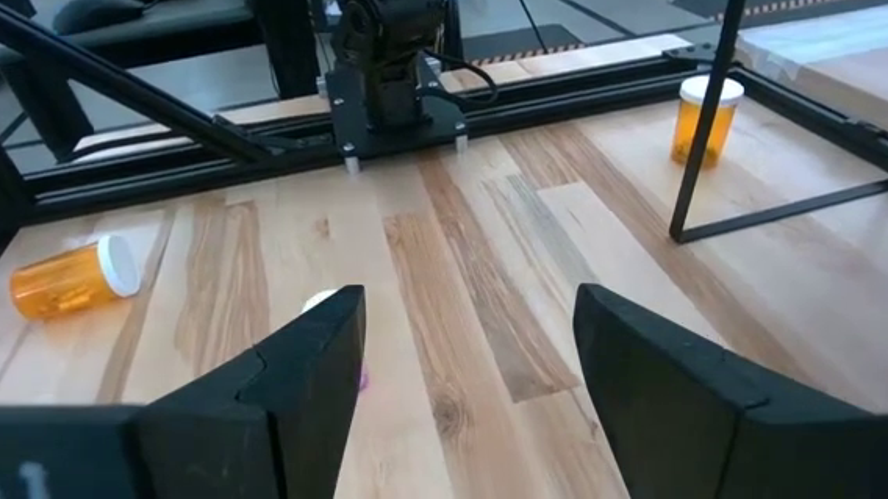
Prompt: Camera-to-white cap at pixel 122,277 range (inches)?
Response: About 14.1 inches.

Prompt: Estimate the distance between the camera and the orange bottle at pixel 86,277. I need it in inches.
Response: About 13.7 inches.

Prompt: Do you know how wide the orange bottle at pixel 86,277 is (inches)?
Response: About 1.6 inches.

Prompt: Tell me the distance between the orange bottle at pixel 86,277 and the white cap at pixel 122,277. I need it in inches.
Response: About 0.9 inches.

